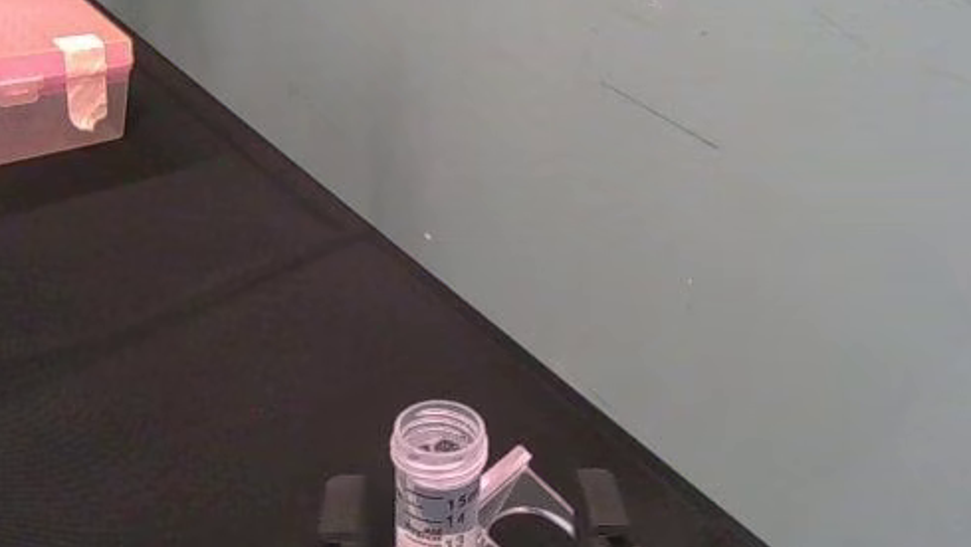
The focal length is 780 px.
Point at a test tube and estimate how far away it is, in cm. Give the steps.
Pixel: (436, 437)
Opposite edges: (397, 535), (480, 535)
Size in the image = 480 − 397 = 83 px
Real size ≈ 1.6 cm
Depth = focal length × real size ÷ size in the image = 780 × 1.6 ÷ 83 = 15.0 cm
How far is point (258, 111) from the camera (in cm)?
103.4
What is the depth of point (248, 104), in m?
1.042
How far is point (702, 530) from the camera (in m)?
0.298
